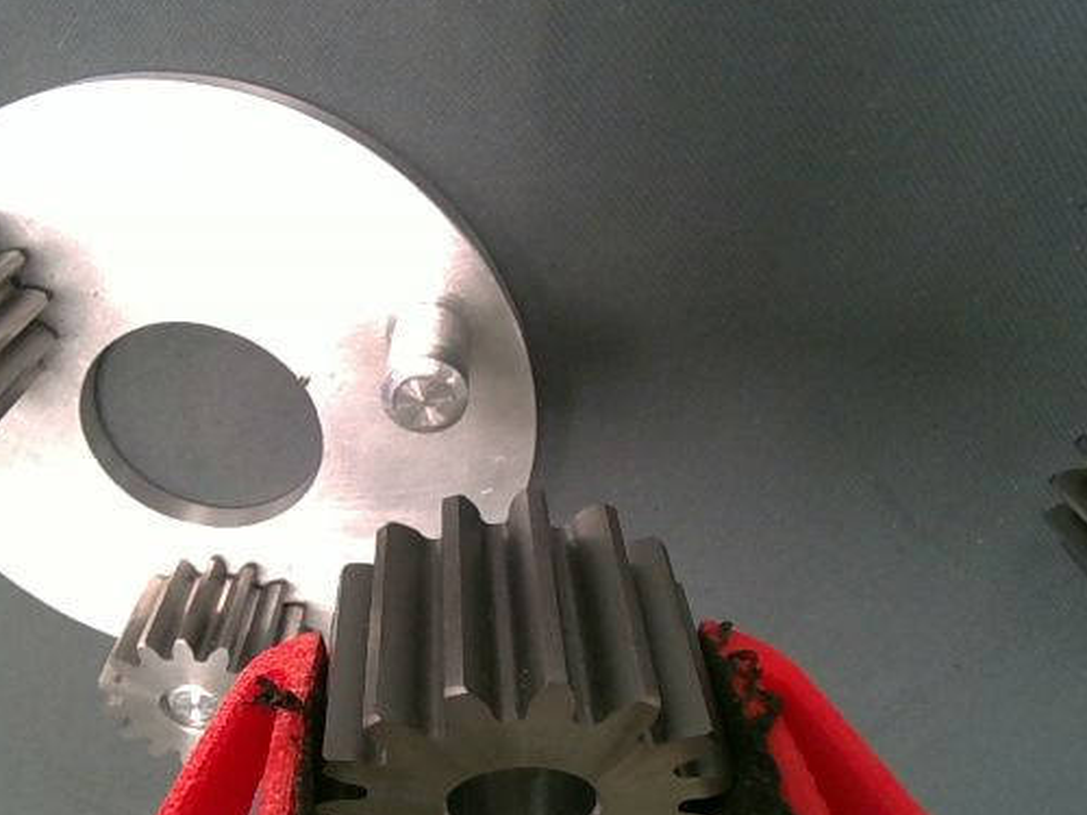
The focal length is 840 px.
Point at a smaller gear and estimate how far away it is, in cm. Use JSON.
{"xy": [196, 627], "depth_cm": 17.3}
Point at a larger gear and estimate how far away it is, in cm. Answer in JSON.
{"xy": [520, 729], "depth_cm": 7.6}
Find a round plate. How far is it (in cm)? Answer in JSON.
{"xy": [161, 196], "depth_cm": 14.1}
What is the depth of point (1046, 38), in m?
0.134
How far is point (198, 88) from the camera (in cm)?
13.2
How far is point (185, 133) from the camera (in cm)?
13.5
